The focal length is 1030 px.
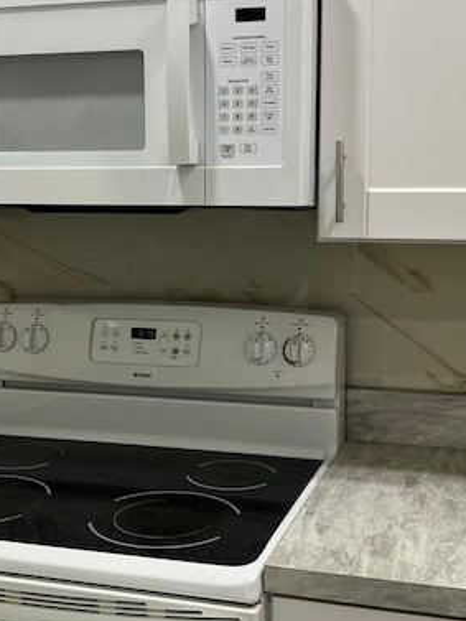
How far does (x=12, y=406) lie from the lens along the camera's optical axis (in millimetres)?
2073

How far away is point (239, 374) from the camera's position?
1.92m

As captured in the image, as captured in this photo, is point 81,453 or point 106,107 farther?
point 81,453

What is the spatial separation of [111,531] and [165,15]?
79 cm

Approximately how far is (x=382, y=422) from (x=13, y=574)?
0.79m

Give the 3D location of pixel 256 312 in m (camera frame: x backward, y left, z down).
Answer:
(-1.92, -0.04, 0.00)

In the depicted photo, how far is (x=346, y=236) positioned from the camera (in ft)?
5.34

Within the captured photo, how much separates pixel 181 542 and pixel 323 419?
47 cm

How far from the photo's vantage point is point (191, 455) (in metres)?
1.94

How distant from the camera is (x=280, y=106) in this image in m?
1.57

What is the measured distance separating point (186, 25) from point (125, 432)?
32.6 inches

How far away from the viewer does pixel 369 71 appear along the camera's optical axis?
1.59 m

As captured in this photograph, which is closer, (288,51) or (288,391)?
(288,51)

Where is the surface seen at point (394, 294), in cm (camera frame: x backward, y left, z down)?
(-193, -30, -3)

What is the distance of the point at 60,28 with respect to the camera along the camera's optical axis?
164 cm

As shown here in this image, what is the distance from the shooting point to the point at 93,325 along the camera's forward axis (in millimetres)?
2008

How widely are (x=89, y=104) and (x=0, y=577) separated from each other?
0.75 meters

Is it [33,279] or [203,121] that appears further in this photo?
[33,279]

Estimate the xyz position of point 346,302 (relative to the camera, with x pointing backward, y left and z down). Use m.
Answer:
(-1.96, -0.21, -0.01)

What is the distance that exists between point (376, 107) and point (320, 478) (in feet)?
2.07

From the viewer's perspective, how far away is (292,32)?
5.07 feet
